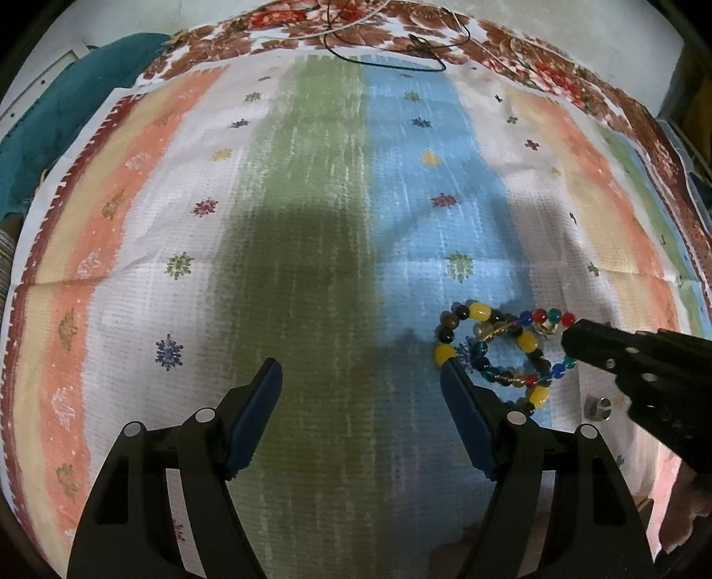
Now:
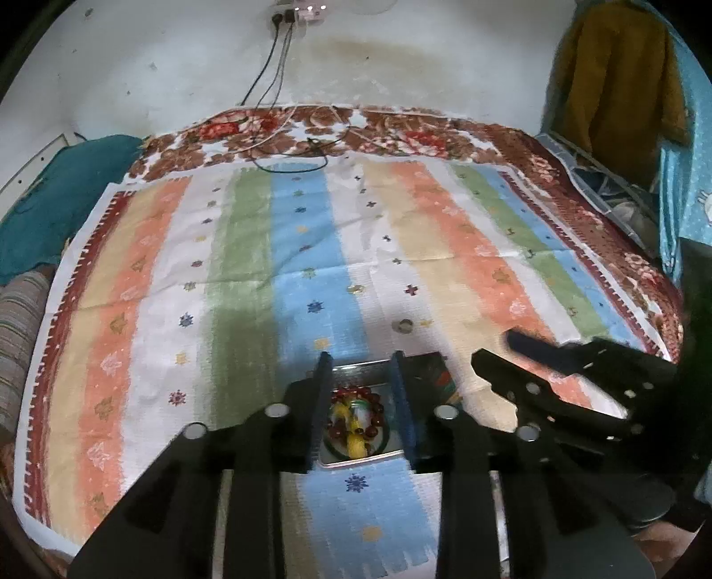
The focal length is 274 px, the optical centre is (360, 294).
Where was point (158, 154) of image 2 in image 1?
[187, 47]
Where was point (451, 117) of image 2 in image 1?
[577, 64]
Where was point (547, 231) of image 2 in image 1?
[683, 248]
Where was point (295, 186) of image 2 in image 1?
[405, 85]
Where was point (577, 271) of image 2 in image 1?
[704, 315]
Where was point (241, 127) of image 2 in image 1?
[310, 15]
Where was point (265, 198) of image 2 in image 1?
[353, 94]
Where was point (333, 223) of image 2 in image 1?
[485, 162]
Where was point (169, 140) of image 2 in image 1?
[205, 32]
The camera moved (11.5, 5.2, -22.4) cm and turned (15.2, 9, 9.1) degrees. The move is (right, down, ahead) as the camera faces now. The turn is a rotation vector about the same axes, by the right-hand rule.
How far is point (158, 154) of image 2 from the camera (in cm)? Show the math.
Match in image 1: (187, 47)
Lens distortion: too large to triangulate
Depth ≈ 60.0 cm
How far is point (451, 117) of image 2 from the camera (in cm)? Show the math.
Match in image 1: (577, 64)
Lens distortion: too large to triangulate
Depth ≈ 89.9 cm
